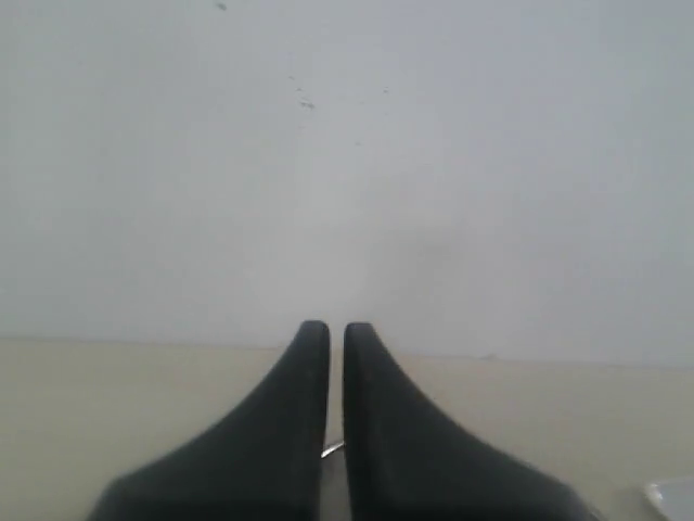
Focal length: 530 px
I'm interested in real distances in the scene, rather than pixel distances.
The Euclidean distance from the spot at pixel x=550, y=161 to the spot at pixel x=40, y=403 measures 609mm.
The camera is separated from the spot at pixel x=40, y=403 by 524mm.
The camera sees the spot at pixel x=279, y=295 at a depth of 658mm.
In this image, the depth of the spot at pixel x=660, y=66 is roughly 619mm.
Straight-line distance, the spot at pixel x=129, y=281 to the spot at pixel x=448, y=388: 398mm.
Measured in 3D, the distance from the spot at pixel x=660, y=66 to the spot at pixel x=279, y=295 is 520mm.
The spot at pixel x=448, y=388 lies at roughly 645mm from the camera.
